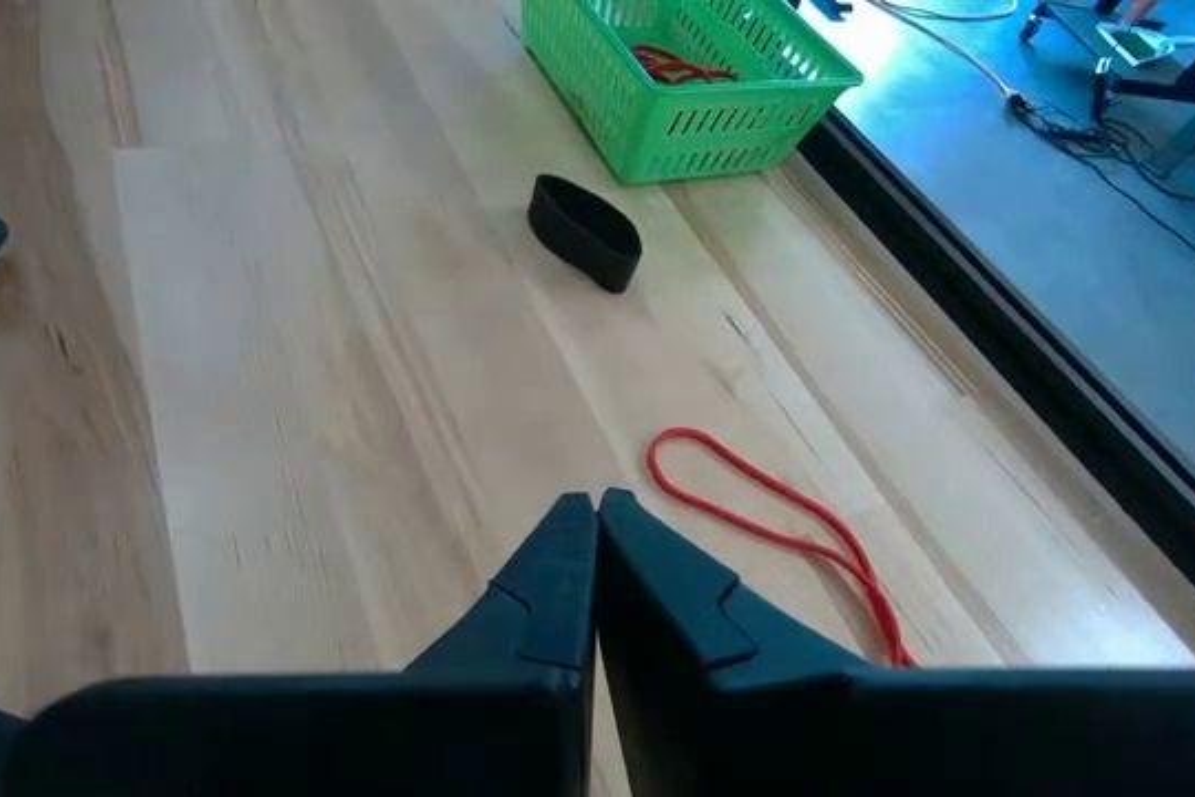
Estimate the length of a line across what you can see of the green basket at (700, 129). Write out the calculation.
Physical size ~ 12.8 cm
Opposite edges: (558, 91), (842, 91)
Size in the image = 842 - 558 = 284 px
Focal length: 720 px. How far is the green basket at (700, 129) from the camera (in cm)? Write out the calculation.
Distance = focal length * physical size / size in the image = 720 * 12.8 / 284 = 32.5 cm
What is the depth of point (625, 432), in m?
0.24
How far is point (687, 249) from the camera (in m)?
0.31
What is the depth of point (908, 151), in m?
2.16
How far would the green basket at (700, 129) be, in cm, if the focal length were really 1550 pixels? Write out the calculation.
Distance = focal length * physical size / size in the image = 1550 * 12.8 / 284 = 69.9 cm
